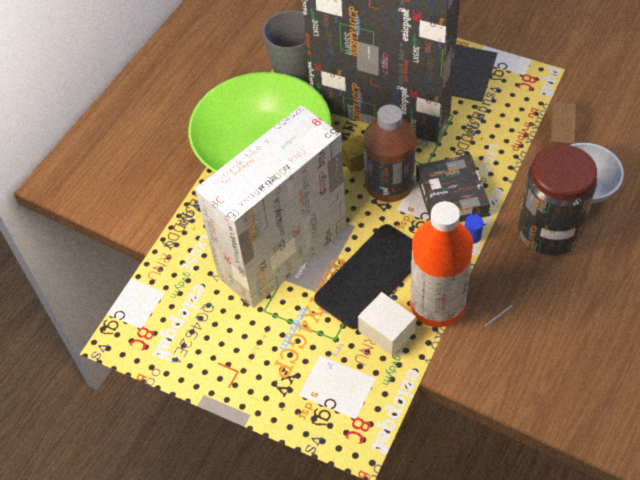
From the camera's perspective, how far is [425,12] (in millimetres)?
1165

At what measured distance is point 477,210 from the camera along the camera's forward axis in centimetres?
126.1

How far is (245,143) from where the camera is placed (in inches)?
53.67

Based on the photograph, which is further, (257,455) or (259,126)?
(257,455)

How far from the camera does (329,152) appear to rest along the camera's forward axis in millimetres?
1131

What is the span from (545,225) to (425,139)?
0.239 metres

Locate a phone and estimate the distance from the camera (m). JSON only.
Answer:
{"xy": [367, 275], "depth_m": 1.229}

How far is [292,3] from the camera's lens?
59.87 inches

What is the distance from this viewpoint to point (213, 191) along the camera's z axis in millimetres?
1088

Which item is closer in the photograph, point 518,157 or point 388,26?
point 388,26

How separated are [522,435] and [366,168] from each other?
0.387 m

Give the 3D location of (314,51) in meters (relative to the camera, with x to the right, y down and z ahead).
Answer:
(-0.007, -0.247, 1.300)

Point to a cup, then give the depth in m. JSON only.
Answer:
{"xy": [287, 35], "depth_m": 1.393}

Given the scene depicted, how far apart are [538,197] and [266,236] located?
321mm

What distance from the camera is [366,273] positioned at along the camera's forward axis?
123.0 centimetres

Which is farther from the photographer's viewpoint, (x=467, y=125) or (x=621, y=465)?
(x=467, y=125)

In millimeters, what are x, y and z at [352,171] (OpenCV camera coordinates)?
(43, -92, 1327)

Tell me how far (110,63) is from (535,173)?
0.696 metres

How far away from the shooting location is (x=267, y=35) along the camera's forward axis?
136.3 centimetres
